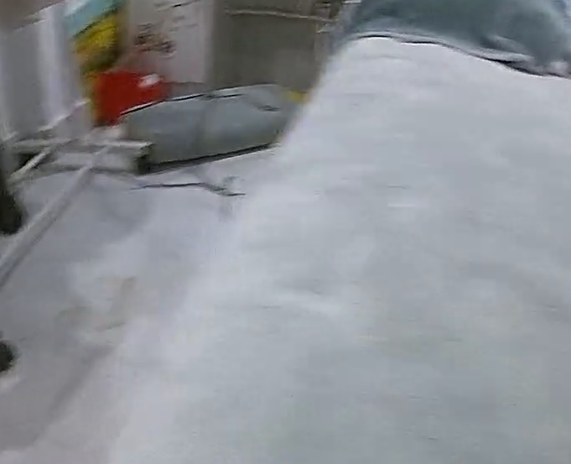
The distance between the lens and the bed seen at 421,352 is 216 millimetres.
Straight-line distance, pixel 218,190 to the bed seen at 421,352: 1010 millimetres.
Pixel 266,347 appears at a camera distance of 218 millimetres.
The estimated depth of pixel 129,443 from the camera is 184 millimetres.
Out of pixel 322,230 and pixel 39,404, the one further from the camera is pixel 39,404.
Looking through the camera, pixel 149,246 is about 1007 millimetres away.
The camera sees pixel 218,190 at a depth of 1192 millimetres.
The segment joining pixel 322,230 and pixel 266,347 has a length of 101 millimetres.
